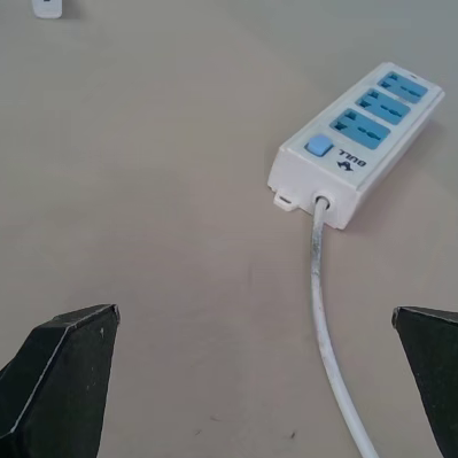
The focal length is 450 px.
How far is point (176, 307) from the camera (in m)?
0.239
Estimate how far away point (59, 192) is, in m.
0.269
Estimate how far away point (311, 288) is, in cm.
26.5
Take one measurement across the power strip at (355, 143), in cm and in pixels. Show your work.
True size: about 6.0 cm
Edges: (319, 115), (388, 170)
Size in pixels = sqrt((388 - 319)^2 + (170 - 115)^2) = 88 px
